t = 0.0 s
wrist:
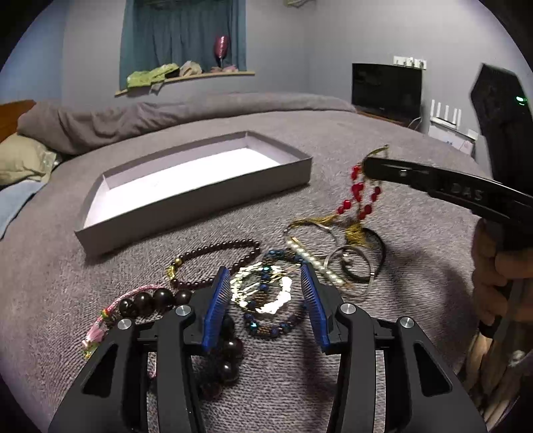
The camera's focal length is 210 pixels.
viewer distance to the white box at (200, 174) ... 303 millimeters
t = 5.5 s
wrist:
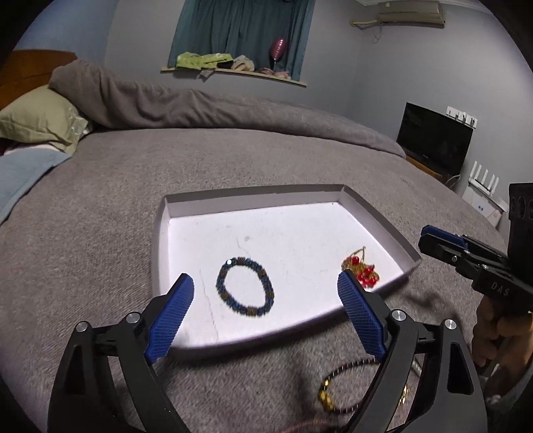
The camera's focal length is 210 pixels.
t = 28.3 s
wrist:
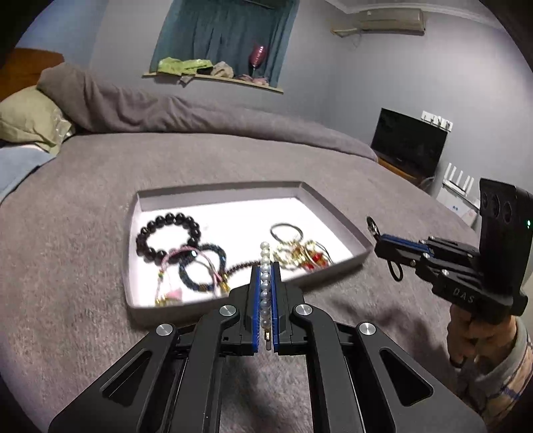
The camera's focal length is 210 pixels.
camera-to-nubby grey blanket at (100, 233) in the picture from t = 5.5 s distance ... 201 millimeters
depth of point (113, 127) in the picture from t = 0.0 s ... 632 millimeters
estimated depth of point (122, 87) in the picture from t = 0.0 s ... 1382 millimeters
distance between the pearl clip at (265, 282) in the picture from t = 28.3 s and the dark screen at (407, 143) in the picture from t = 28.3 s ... 1903 millimeters
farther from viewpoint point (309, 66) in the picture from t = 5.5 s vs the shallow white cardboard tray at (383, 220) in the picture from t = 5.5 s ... point (309, 66) in the picture from t = 5.5 s
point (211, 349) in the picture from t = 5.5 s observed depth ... 111 millimeters
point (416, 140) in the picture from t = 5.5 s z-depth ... 1365 millimeters
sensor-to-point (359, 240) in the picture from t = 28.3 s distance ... 279 millimeters
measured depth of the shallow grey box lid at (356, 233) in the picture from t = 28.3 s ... 284 millimeters
